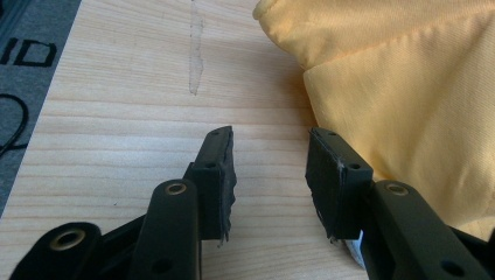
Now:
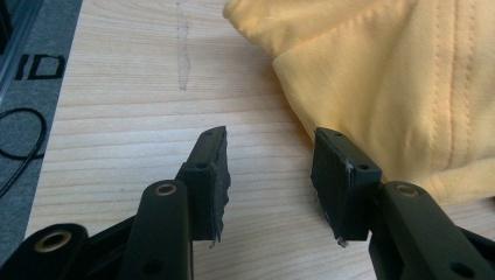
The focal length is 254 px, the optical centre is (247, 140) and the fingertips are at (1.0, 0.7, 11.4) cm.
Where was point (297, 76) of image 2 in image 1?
[332, 92]
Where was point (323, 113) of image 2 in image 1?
[357, 137]
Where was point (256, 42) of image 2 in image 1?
[286, 49]
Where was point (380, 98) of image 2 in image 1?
[429, 127]
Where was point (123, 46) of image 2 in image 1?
[128, 38]
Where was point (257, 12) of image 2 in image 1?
[293, 15]
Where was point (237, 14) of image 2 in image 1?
[271, 15]
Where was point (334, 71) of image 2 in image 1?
[377, 91]
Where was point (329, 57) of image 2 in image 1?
[374, 75]
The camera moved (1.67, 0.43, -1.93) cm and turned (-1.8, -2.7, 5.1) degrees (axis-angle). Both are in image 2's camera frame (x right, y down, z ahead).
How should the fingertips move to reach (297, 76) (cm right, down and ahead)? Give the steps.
In image 1: (332, 92)
Lens distortion: small
Without the rotation = (332, 92) rotated by (1.8, 2.7, -5.1) degrees = (341, 75)
Disparity in x = 341 - 297 = 44 px
Pixels from centre = 341 - 247 = 94 px
Depth = (focal length × move right - pixels from centre × move ahead) / disparity = (254 × 1.67 - 94 × (-1.93)) / 44 = (424.18 - (-181.42)) / 44 = 605.6 / 44 = 13.8 cm
Right of the camera = (x - centre x) × depth / focal length = (297 - 247) × 13.8 / 254 = 2.7 cm
Down from the camera = (y - centre y) × depth / focal length = (76 - 140) × 13.8 / 254 = -3.5 cm
From the fingertips = (right, down, depth) - fingertips = (2.7, -3.5, 13.8) - (1.0, 0.7, 11.4) = (1.7, -4.2, 2.4) cm
Would the fingertips close on that exact spot? no
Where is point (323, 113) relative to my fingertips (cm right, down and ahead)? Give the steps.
In image 1: (357, 137)
Lens distortion: small
Without the rotation = (357, 137) rotated by (1.8, 2.7, -5.1) degrees = (371, 118)
Disparity in x = 371 - 323 = 48 px
Pixels from centre = 371 - 247 = 124 px
Depth = (focal length × move right - pixels from centre × move ahead) / disparity = (254 × 1.67 - 124 × (-1.93)) / 48 = (424.18 - (-239.32)) / 48 = 663.5 / 48 = 13.8 cm
Right of the camera = (x - centre x) × depth / focal length = (323 - 247) × 13.8 / 254 = 4.1 cm
Down from the camera = (y - centre y) × depth / focal length = (113 - 140) × 13.8 / 254 = -1.5 cm
From the fingertips = (right, down, depth) - fingertips = (4.1, -1.5, 13.8) - (1.0, 0.7, 11.4) = (3.1, -2.2, 2.4) cm
Would the fingertips close on that exact spot? no
